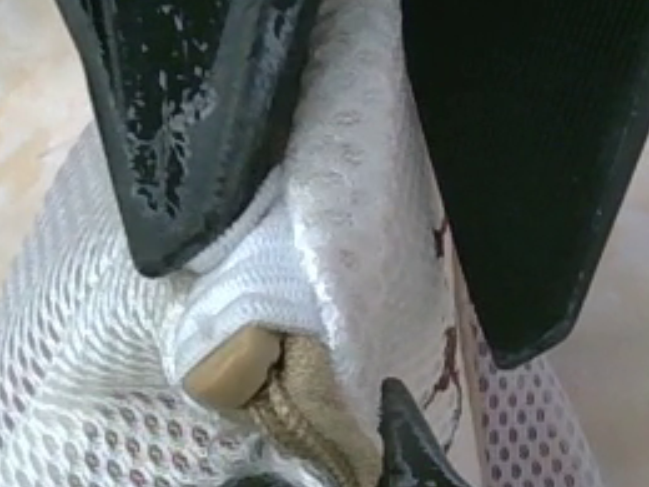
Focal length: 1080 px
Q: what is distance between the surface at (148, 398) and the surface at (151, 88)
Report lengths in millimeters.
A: 41
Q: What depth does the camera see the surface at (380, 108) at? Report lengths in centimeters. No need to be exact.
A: 12
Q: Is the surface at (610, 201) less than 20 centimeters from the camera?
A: yes
